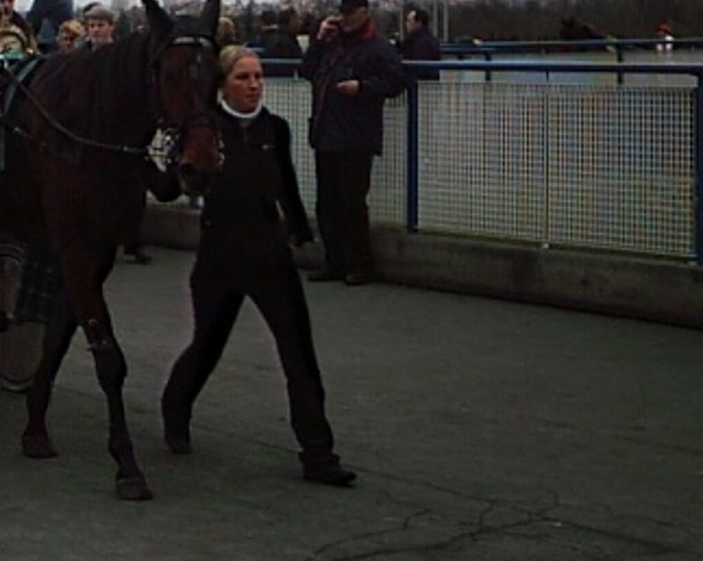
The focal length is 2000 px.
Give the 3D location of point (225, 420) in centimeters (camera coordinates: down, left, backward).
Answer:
(70, 63, -996)

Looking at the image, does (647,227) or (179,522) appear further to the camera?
(647,227)

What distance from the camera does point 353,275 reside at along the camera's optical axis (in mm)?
15242

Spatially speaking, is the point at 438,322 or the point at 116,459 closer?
the point at 116,459

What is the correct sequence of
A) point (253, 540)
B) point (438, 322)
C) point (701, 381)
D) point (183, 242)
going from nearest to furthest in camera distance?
point (253, 540)
point (701, 381)
point (438, 322)
point (183, 242)

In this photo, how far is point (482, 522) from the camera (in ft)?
26.1

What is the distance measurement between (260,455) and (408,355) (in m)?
2.89

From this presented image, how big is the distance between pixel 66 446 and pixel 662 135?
5558 millimetres

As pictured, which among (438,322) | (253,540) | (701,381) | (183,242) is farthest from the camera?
(183,242)

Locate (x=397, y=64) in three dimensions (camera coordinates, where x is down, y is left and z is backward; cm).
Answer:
(-166, -35, -1531)

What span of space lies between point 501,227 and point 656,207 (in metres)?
1.67

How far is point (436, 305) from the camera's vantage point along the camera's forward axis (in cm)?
1403

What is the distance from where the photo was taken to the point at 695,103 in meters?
13.0

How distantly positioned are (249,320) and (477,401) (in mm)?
3187

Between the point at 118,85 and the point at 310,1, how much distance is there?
14.6 m

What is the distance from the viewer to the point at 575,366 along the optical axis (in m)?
11.5

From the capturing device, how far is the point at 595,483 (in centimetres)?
865

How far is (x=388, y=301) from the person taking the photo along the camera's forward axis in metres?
14.3

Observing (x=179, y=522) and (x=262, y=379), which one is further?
(x=262, y=379)

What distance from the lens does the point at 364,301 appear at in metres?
14.3

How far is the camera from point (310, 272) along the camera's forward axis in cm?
1583

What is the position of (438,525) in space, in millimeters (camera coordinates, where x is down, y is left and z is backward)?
(951, -335, -7901)

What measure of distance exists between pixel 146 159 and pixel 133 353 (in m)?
3.45
